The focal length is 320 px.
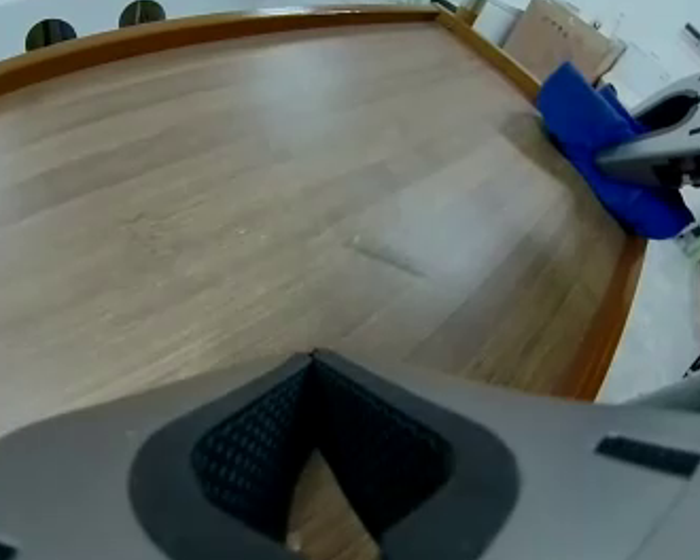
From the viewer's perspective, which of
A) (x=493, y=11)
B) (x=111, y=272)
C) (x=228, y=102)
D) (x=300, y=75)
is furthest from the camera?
(x=493, y=11)

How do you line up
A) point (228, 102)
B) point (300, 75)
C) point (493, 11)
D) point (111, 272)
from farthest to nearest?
point (493, 11) → point (300, 75) → point (228, 102) → point (111, 272)

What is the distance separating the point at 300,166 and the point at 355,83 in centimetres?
8.7

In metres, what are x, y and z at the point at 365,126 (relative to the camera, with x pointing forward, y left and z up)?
(0.171, -0.011, 0.088)

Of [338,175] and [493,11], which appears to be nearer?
[338,175]

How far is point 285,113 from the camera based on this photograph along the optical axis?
0.510 feet

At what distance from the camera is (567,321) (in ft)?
0.54

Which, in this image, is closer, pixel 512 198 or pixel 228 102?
pixel 228 102

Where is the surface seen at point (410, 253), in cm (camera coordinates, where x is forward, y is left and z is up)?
(14.9, -2.8, 1.2)

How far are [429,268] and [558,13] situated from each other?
7.258 feet

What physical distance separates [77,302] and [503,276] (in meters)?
0.19

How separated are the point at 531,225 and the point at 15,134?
0.29 meters

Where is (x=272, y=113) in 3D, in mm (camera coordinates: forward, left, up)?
(153, 41, 89)

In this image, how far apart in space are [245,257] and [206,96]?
98mm

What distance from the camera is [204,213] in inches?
4.81

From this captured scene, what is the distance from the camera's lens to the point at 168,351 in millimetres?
103

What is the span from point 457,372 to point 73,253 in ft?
0.52

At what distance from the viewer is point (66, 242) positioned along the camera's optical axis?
9.8 centimetres

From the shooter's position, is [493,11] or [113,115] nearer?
[113,115]

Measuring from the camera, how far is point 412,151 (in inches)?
6.88

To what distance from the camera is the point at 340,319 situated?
0.419ft

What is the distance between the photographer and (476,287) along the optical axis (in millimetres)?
154

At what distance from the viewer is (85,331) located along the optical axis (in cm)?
9.3
